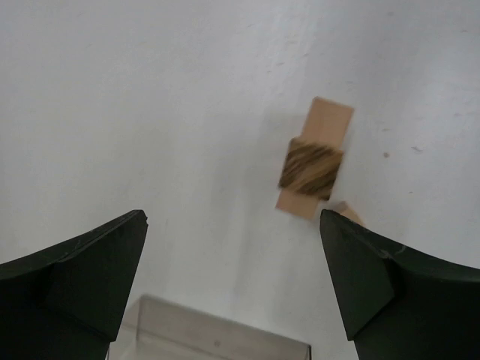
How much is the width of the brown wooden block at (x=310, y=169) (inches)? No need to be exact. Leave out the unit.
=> 1
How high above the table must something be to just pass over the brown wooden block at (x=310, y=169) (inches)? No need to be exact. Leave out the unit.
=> 6
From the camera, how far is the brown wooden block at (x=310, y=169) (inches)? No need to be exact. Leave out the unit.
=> 6
